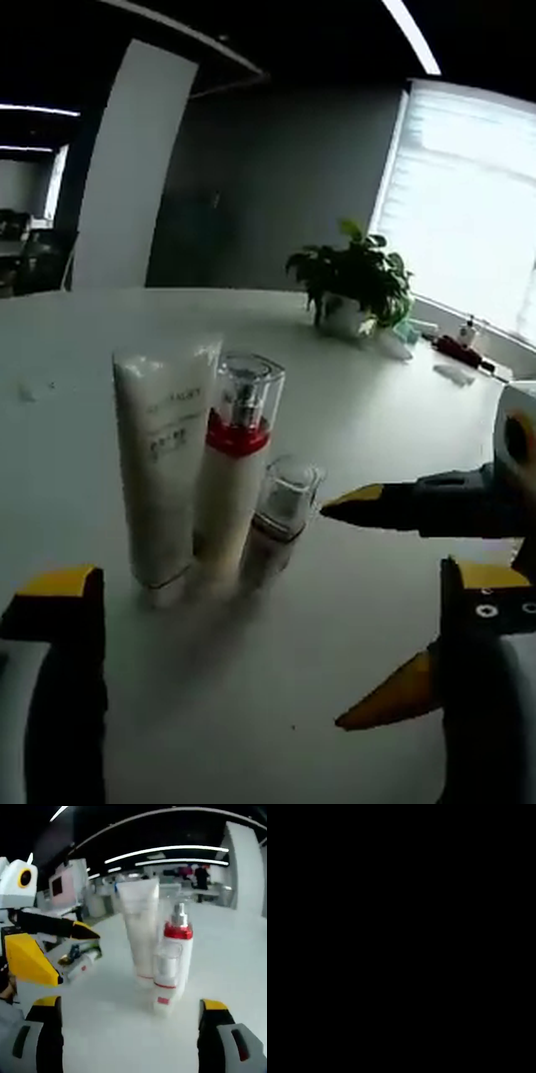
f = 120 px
Distance of the tube at pixel (141, 936) from the lens? Use a full sentence. -> The tube at pixel (141, 936) is at a depth of 6.6in.
The point at (155, 875): how much farther than the point at (78, 927)? Use a full sentence. -> The point at (155, 875) sits deeper in the scene than the point at (78, 927), by 139.8in.
Check whether the packet at pixel (81, 964) lies at a greater depth than the point at (114, 1027). (yes/no) -> yes
What's the range from the camera to the point at (68, 1021)? Use a full sentence. -> The point at (68, 1021) lies at roughly 6.0in from the camera.
Distance of the point at (199, 881) from the lens? Use a full sentence. -> From the lens, the point at (199, 881) is about 106.7in away.
